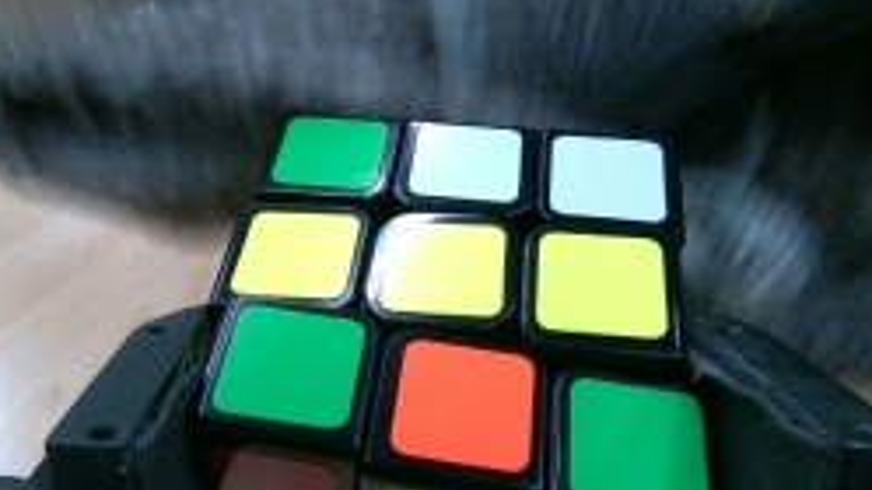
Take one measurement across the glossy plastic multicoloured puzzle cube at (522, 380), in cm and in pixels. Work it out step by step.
True size ≈ 5.5 cm
Opposite edges: (211, 362), (693, 391)
Size in the image = √((693 - 211)² + (391 - 362)²) = 483 px
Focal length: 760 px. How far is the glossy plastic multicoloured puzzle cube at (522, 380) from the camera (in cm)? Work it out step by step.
Depth = focal length × true size / size in the image = 760 × 5.5 / 483 = 8.7 cm
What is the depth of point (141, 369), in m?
0.086
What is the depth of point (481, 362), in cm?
8.8
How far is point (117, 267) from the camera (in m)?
0.343
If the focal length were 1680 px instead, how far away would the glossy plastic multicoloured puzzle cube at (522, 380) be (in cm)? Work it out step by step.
Depth = focal length × true size / size in the image = 1680 × 5.5 / 483 = 19.1 cm
